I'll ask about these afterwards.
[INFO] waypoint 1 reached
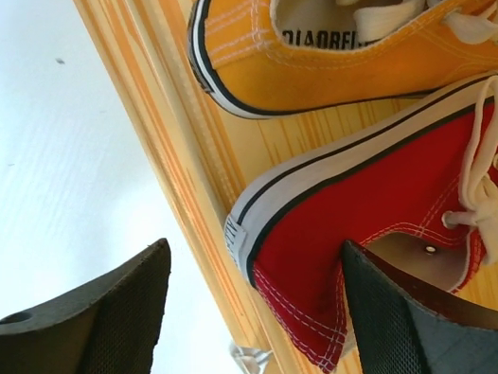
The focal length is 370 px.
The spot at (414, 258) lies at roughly 16.9 cm from the camera.
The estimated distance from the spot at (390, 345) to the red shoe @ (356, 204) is 6.2 cm.
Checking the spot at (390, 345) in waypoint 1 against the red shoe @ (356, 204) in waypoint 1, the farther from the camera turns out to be the red shoe @ (356, 204) in waypoint 1.
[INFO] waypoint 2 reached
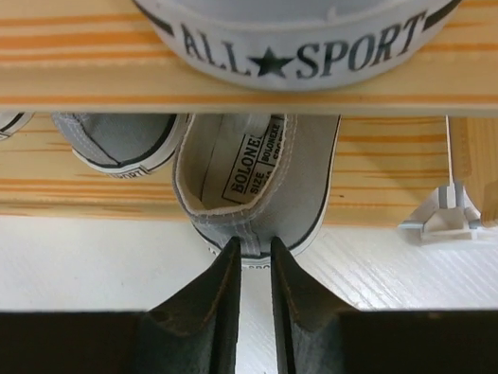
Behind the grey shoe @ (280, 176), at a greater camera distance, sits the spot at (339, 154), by 6.9 cm.
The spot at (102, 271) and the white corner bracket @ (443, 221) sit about 19.2 cm from each other.
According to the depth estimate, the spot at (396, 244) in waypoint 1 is 17.0 cm from the camera.
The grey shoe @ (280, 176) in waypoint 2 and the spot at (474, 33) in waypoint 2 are 8.1 cm apart.
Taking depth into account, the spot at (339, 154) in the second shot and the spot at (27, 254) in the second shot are 19.7 cm apart.
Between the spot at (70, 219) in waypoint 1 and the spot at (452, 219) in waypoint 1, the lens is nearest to the spot at (452, 219) in waypoint 1.
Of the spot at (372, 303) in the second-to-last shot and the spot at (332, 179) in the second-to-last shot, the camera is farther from the spot at (332, 179) in the second-to-last shot.
